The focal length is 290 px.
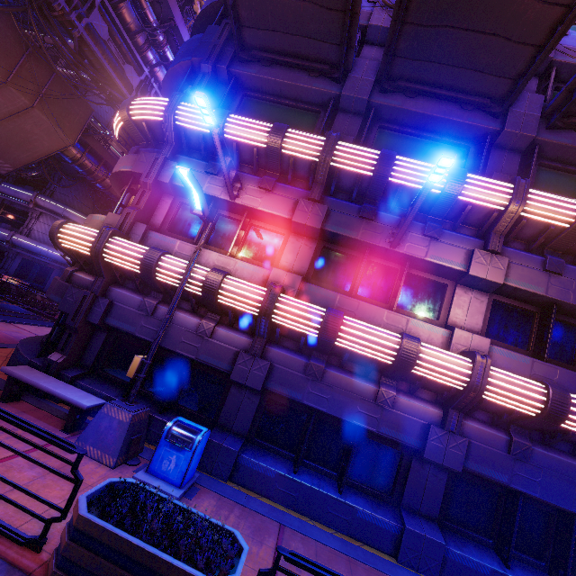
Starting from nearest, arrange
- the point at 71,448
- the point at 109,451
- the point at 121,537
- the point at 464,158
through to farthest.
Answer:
the point at 121,537 → the point at 71,448 → the point at 109,451 → the point at 464,158

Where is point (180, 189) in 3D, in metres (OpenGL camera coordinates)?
(-3.47, 3.18, -9.28)

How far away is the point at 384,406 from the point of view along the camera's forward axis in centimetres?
706

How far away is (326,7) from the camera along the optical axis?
8.12m

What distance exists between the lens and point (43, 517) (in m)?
3.76

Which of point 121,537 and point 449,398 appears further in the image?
point 449,398

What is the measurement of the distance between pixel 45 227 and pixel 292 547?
123 feet

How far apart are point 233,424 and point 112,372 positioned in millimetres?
4075

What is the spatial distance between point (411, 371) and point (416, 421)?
138cm

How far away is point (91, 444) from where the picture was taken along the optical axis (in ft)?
19.9

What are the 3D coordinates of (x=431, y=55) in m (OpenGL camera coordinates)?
(4.10, 6.65, -8.23)

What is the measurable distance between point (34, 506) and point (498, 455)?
9066 millimetres

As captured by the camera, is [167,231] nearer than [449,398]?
No

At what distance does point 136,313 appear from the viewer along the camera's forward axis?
27.1 ft

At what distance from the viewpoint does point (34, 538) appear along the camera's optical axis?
3.68m

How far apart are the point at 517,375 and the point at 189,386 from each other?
27.2ft

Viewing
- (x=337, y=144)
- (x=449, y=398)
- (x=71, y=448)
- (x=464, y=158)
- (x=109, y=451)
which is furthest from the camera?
(x=464, y=158)

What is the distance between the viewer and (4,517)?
3990 mm

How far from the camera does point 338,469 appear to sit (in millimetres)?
7469

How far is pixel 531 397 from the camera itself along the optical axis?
6203 millimetres

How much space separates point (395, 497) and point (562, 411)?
4177 mm

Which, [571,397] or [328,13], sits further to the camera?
[328,13]

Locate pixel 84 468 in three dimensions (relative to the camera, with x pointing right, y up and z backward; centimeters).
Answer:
(-395, -349, -557)
